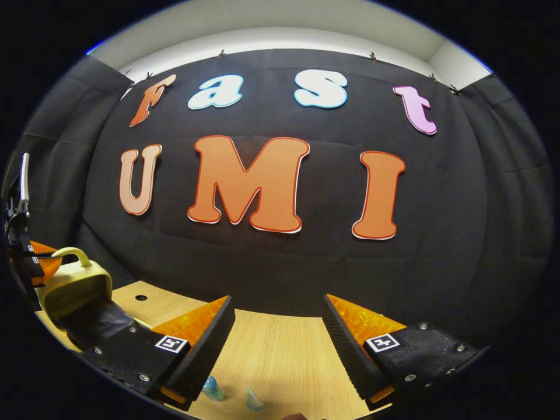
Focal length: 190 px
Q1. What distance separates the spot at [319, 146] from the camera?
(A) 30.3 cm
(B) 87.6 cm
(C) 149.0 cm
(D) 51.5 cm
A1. (D)

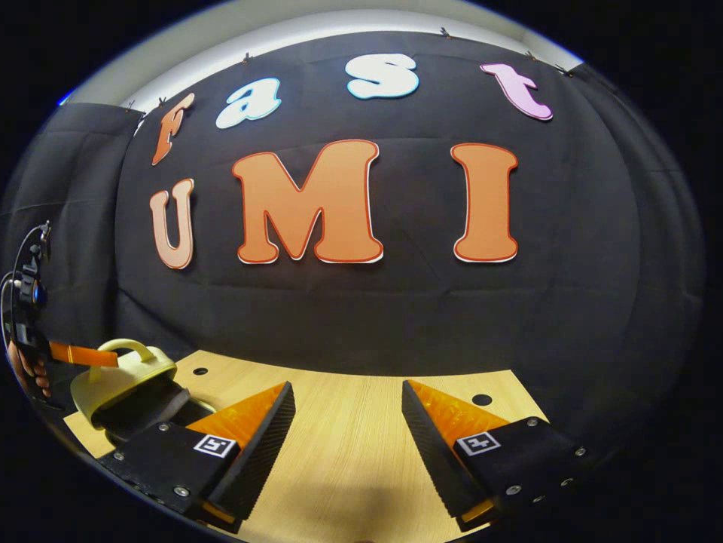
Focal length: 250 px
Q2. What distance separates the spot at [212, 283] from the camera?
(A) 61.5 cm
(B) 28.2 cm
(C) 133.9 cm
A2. (A)

